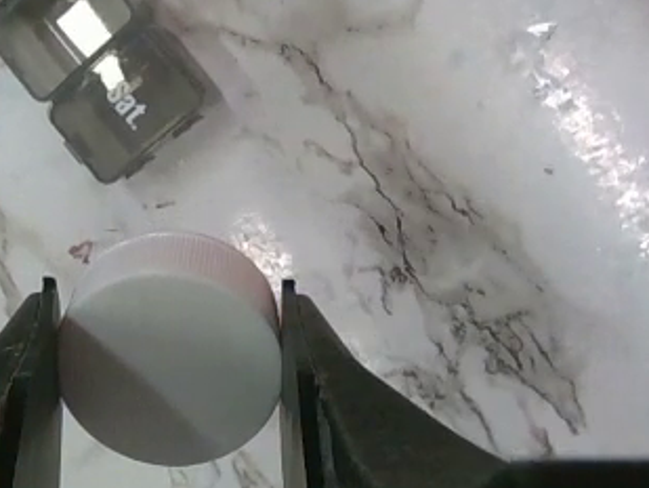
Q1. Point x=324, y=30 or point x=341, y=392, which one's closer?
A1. The closer one is point x=341, y=392.

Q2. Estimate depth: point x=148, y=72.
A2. It's 21.0 cm away.

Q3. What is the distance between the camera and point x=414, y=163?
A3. Looks like 23.2 cm.

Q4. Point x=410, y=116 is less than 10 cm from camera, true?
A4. no

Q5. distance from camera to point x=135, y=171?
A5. It's about 22.1 cm away.

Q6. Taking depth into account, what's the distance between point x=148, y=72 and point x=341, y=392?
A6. I'd say 13.6 cm.

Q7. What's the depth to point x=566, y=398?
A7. It's 24.4 cm away.

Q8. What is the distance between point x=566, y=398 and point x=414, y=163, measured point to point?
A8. The distance is about 7.9 cm.

